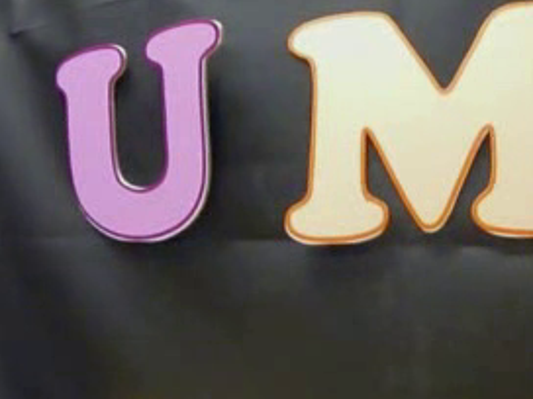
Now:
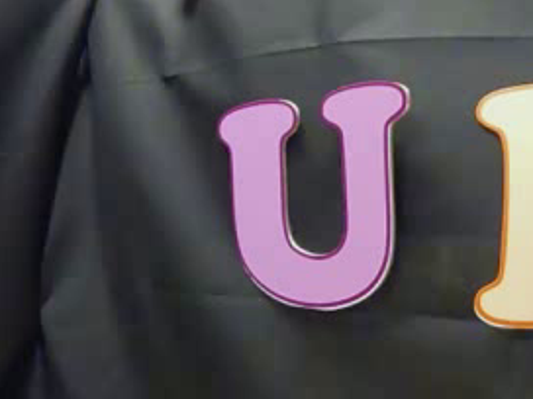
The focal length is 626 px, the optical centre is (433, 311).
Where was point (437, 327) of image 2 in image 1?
[257, 250]
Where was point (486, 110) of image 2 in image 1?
[297, 40]
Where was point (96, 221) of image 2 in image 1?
out of view
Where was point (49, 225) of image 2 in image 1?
out of view
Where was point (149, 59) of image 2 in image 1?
out of view
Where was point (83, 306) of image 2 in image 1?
out of view
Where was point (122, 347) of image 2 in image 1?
out of view
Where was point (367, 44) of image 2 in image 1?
out of view
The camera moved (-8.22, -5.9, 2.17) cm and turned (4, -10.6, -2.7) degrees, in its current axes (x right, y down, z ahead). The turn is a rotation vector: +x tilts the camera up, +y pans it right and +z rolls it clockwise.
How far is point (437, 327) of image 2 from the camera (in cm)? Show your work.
Match in image 1: (257, 250)
Lens distortion: too large to triangulate
Depth ≈ 74.2 cm
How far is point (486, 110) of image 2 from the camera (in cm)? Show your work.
Match in image 1: (297, 40)
Lens distortion: too large to triangulate
Depth ≈ 73.4 cm
